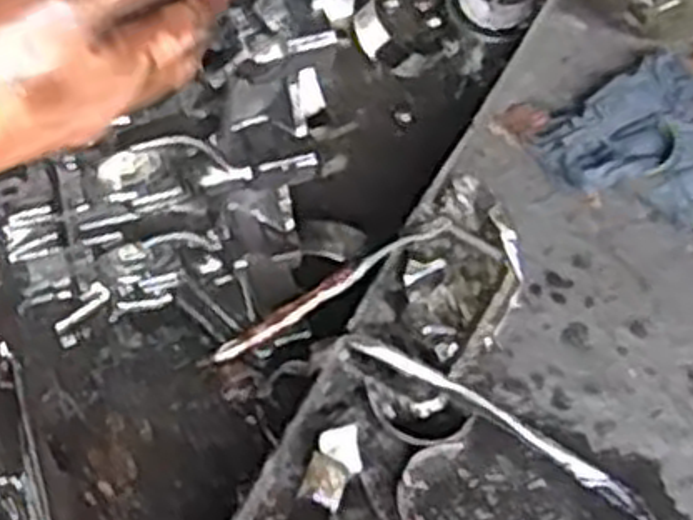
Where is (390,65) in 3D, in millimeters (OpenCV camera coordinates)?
(33, -153, 874)

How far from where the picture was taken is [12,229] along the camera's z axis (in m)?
0.618

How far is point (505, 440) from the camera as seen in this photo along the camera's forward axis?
2.475ft

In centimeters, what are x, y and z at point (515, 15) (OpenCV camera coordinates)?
(13.6, -20.1, 91.9)

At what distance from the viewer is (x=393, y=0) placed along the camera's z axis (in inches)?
35.66

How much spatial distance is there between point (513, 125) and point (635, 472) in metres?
0.270

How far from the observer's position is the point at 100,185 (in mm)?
608

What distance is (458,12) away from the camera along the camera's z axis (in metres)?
0.900

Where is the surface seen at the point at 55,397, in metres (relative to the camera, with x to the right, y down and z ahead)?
(-0.182, 0.085, 0.690)

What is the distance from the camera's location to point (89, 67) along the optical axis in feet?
1.177

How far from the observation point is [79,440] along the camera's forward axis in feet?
2.297

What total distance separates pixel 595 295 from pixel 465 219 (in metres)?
0.109

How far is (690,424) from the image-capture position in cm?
78.5

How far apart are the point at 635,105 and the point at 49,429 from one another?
0.496m

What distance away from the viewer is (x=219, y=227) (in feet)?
2.235
